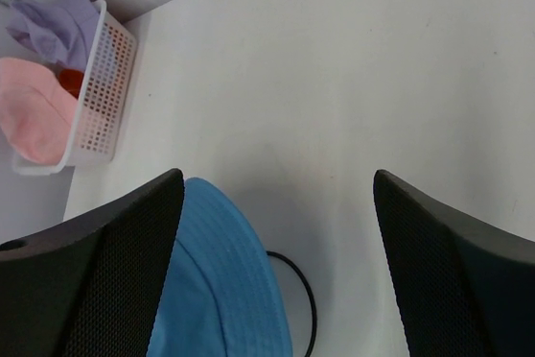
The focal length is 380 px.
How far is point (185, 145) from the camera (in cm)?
62.0
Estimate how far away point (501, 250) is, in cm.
7.1
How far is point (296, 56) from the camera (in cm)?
52.1
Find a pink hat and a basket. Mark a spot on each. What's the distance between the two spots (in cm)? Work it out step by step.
Pink hat: pixel (35, 109), depth ≈ 72.2 cm
Basket: pixel (93, 133), depth ≈ 70.0 cm
Gap in the image plane ≈ 13.3 cm
Depth gap = 72.2 − 70.0 = 2.2 cm
Straight-line distance = √(gap in the image plane² + depth gap²) = √(13.3² + 2.2²) = 13.5 cm
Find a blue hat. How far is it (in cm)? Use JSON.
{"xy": [221, 308], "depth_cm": 26.5}
